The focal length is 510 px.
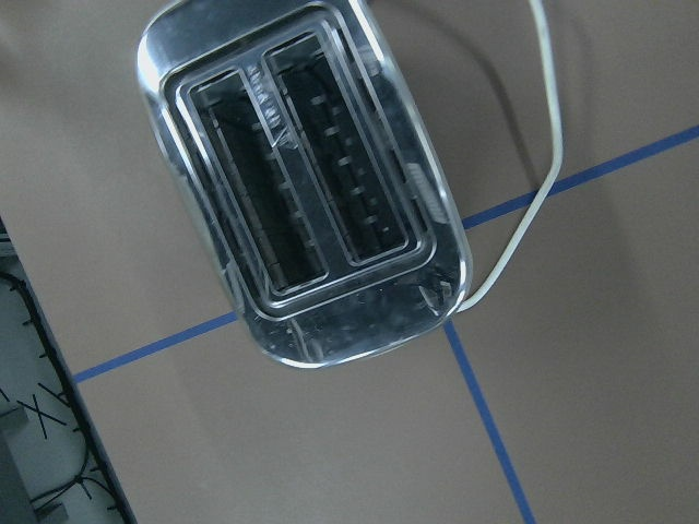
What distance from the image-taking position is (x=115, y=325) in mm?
530

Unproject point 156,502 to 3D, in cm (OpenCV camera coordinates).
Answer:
(-20.5, 25.3, 53.7)

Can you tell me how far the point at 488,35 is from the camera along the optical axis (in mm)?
451

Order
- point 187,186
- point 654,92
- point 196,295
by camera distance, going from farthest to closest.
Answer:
1. point 196,295
2. point 654,92
3. point 187,186

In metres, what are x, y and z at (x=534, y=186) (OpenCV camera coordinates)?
(0.166, -0.070, 0.454)

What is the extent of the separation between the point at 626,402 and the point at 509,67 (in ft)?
1.046

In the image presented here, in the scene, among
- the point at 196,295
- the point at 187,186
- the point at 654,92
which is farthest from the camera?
the point at 196,295

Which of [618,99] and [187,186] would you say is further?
[618,99]

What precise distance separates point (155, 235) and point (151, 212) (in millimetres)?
24

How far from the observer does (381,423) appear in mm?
493

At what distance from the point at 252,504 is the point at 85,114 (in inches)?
17.16

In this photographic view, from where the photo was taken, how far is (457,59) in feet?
1.499

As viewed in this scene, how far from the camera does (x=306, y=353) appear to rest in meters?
0.311

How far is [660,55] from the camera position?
43.0 centimetres

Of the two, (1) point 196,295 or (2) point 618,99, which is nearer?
(2) point 618,99

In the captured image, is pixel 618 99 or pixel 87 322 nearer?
pixel 618 99

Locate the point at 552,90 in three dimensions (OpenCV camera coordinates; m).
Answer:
(0.178, -0.153, 0.446)

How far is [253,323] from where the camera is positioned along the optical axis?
1.031ft

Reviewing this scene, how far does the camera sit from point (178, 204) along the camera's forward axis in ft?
1.670

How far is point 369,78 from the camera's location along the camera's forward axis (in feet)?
1.025

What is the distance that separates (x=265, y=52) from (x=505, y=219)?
0.255 m

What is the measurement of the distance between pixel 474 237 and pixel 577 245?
9.0 centimetres

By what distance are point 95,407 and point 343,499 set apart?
0.915 feet
